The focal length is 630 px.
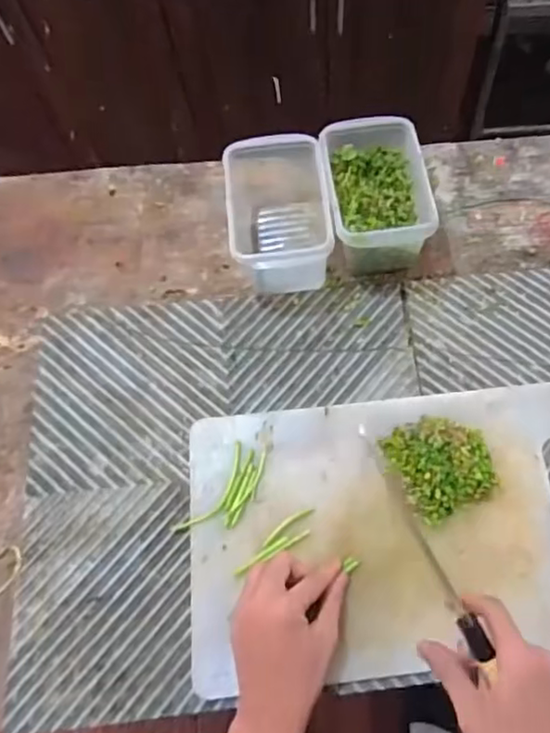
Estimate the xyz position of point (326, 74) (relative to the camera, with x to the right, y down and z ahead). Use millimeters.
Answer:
(116, -646, 1369)

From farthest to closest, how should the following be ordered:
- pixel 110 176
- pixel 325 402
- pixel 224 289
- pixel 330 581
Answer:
pixel 110 176
pixel 224 289
pixel 325 402
pixel 330 581

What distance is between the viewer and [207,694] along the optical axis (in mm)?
552

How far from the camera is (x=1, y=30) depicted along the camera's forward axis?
4.380 ft

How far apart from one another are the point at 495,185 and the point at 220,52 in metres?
0.89

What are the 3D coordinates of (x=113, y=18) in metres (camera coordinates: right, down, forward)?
(-0.336, -0.733, 1.345)

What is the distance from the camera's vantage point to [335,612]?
54.8 cm

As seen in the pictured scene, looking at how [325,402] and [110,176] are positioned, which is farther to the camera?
[110,176]

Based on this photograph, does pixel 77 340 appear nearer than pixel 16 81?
Yes

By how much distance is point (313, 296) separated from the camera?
27.69 inches

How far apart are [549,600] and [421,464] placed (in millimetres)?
165

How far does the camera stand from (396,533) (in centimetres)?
58.7

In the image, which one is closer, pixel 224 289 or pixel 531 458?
pixel 531 458

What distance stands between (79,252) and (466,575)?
0.55m

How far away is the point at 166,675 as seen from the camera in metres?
0.57

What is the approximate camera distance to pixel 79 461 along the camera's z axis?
652mm

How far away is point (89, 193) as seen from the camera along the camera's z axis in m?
0.79

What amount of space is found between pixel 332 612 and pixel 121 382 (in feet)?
1.03

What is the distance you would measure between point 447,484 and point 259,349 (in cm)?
24.1

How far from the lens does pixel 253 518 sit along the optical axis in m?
0.61

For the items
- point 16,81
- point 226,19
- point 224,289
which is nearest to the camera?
point 224,289

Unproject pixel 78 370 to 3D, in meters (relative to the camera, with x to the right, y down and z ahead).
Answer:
(-0.204, 0.003, 0.692)

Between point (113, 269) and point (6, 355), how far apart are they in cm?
14.8
